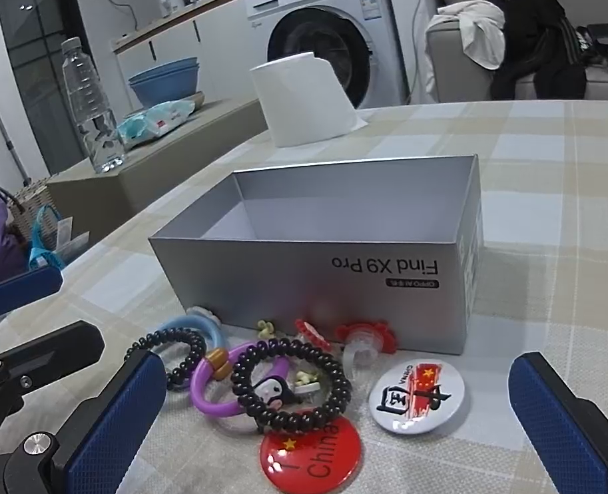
Along the optical axis, the open grey box at pixel (327, 279) is offset behind the red badge at pixel (311, 456) by 39 millimeters.
The range from the camera to the white badge at pixel (417, 396) is 164 millimeters.
The open grey box at pixel (327, 279) lies at a distance from the red badge at pixel (311, 456) of about 81 millimeters.
The direct distance between pixel (399, 9) and the white badge at pixel (417, 396) works out to 1441 millimeters.
In this image, the depth of pixel (399, 9) is roughly 1249 millimeters.
Depth comparison of pixel (499, 42) and pixel (272, 324): the farther is pixel (499, 42).
